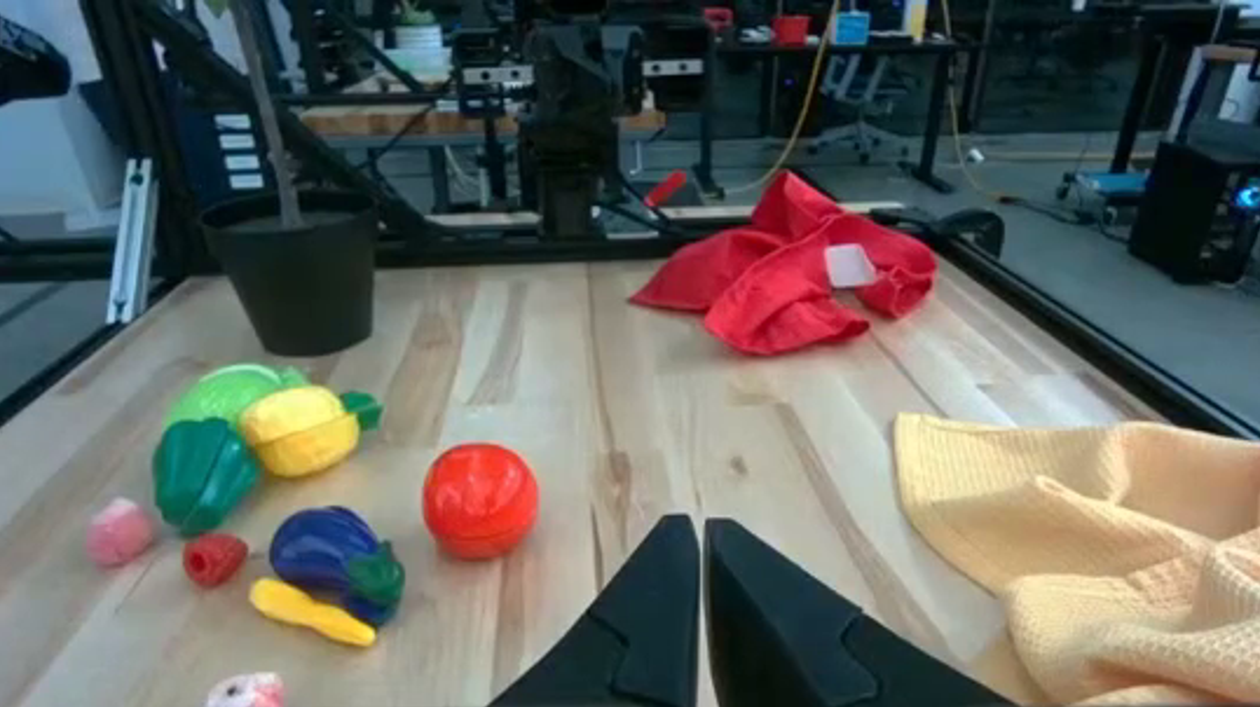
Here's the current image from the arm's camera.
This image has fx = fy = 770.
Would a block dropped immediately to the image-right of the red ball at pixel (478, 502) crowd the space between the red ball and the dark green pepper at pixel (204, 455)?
no
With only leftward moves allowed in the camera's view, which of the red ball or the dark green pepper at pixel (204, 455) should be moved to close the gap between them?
the red ball
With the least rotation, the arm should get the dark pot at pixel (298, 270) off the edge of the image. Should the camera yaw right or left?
right
